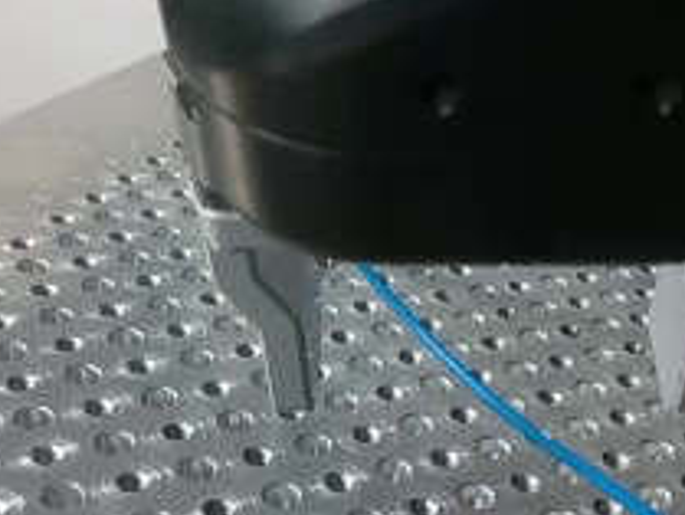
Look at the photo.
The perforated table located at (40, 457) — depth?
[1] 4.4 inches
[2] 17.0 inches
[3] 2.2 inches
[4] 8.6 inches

4

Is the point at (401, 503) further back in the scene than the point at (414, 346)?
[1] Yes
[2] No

2

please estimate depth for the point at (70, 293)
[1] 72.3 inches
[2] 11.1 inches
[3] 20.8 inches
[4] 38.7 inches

2

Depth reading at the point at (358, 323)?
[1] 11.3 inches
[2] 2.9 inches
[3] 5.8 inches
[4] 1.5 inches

1

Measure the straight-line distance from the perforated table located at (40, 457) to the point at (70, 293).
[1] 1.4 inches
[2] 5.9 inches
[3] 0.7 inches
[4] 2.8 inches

4

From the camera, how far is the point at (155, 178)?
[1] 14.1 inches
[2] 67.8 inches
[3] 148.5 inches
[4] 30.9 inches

1

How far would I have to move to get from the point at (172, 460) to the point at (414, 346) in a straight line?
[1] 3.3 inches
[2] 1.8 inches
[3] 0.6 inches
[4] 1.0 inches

1

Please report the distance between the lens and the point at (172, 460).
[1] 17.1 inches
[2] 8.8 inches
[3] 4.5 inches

2

